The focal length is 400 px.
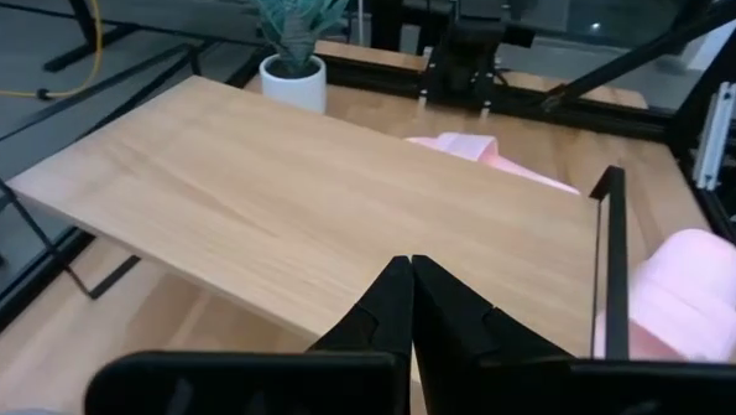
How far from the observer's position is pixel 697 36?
0.570m

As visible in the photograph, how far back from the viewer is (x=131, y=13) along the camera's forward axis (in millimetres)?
3294

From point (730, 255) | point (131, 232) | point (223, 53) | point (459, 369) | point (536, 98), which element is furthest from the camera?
point (223, 53)

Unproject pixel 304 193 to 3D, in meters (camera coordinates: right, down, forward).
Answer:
(-0.048, -0.010, 0.307)

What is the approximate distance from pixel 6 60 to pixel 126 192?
333.7cm

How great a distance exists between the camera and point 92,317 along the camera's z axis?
377mm

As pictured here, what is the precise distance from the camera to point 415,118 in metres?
0.675

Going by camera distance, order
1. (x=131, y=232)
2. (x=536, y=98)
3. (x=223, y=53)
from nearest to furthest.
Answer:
(x=131, y=232), (x=536, y=98), (x=223, y=53)

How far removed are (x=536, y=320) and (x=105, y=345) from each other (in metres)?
0.364

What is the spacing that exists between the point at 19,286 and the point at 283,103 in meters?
0.306

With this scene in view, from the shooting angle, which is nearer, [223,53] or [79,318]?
[79,318]

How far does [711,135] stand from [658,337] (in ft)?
1.461

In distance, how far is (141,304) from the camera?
392 mm

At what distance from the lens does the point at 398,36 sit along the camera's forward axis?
3.340 ft

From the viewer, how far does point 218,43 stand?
2999 millimetres

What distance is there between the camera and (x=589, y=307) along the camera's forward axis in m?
0.249

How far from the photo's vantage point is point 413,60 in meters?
0.823

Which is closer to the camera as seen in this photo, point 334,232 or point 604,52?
point 334,232

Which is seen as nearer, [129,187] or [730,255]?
[129,187]

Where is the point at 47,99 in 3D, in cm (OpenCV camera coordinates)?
(-187.2, -62.9, 230.0)

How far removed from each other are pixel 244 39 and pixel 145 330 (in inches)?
123.39

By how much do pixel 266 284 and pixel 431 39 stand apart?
0.919m

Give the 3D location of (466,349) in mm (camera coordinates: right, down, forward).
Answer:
(15, 22, 61)
